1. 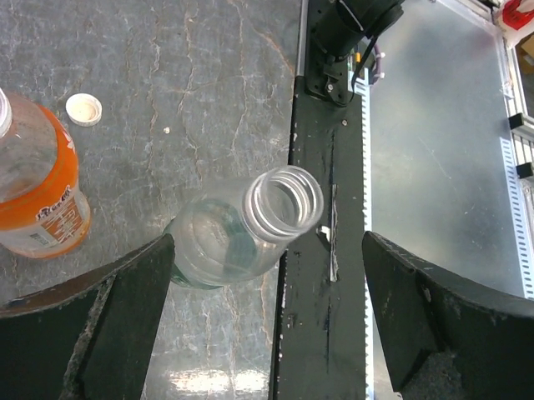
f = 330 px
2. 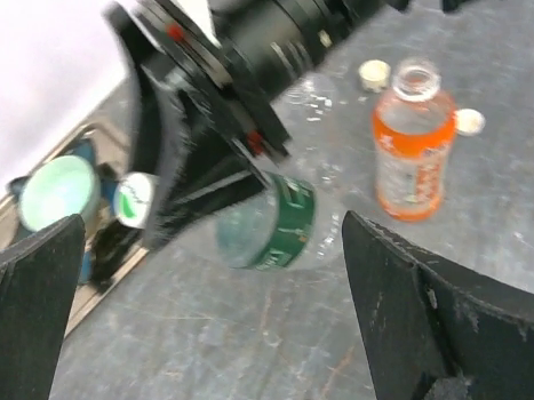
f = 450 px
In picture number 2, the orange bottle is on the right.
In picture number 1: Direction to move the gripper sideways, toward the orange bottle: left.
